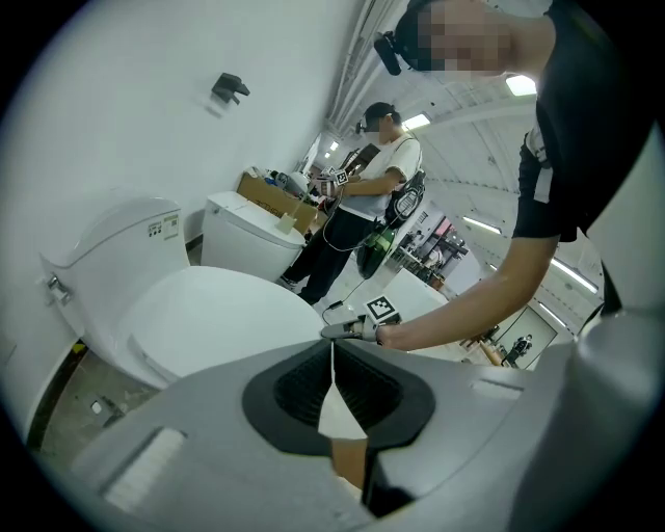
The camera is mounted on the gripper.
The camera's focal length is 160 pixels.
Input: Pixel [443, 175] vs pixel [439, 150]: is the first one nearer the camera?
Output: no
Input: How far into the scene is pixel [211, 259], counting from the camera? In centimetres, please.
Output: 92
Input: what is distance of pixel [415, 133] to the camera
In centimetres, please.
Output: 218
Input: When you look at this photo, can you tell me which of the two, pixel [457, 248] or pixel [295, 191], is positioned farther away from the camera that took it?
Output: pixel [457, 248]
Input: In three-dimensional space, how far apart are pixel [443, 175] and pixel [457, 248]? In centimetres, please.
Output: 257
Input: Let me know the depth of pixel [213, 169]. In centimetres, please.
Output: 79
